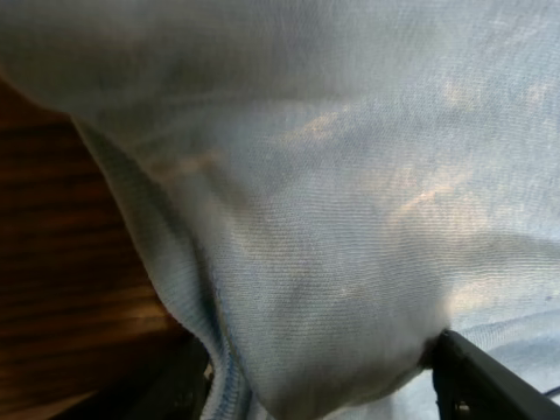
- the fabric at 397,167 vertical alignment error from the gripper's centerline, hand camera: up by 4 cm
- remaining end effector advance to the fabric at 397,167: 1 cm
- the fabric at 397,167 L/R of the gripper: right
